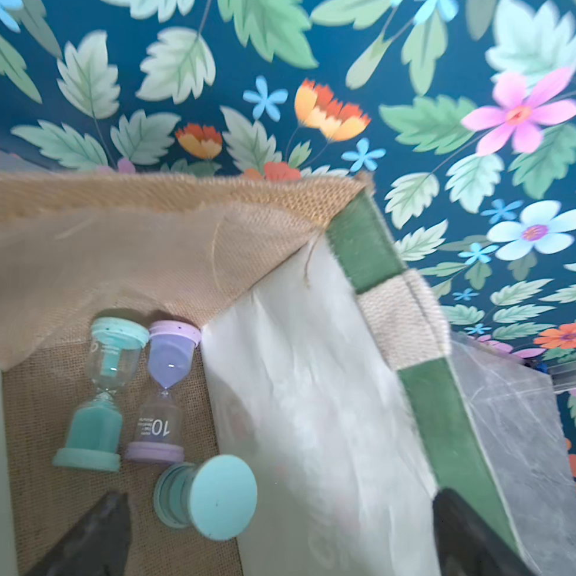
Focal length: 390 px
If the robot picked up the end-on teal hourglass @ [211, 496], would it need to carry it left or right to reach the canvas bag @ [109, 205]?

left

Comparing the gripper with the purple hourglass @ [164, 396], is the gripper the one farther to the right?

yes

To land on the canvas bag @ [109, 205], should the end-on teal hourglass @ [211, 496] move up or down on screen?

up

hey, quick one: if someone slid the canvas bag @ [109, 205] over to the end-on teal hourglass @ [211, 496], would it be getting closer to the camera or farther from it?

farther

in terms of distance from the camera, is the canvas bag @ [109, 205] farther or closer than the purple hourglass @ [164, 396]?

closer

